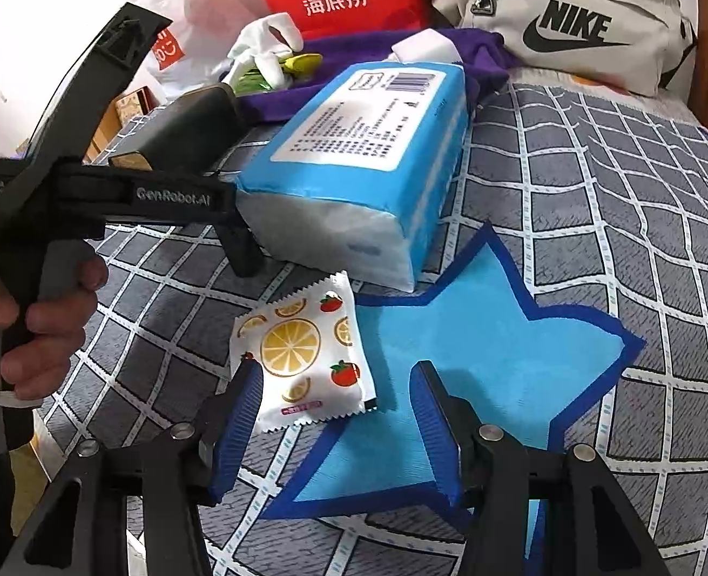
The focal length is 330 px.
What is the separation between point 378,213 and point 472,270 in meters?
0.064

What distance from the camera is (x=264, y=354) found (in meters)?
0.146

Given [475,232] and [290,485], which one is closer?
[290,485]

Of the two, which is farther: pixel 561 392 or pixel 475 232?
pixel 475 232

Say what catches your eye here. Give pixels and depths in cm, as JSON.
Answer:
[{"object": "blue star", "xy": [481, 346], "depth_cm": 13.2}, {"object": "fruit-print sachet", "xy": [306, 353], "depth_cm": 14.1}]

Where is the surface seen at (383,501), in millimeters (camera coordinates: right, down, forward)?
(12, 77, 103)

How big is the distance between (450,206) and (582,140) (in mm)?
131

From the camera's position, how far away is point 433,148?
14.6cm

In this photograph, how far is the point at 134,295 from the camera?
199 millimetres

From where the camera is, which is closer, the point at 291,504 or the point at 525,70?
the point at 291,504

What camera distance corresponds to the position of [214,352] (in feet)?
0.522

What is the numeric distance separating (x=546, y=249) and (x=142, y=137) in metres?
0.316

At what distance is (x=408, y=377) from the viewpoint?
13.2 cm

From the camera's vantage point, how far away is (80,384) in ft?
0.536

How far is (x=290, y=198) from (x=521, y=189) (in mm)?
142

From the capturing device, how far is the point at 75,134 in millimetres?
84

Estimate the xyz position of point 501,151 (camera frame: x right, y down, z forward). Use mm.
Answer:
(107, -96, 206)

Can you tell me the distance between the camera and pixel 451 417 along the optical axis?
0.276ft
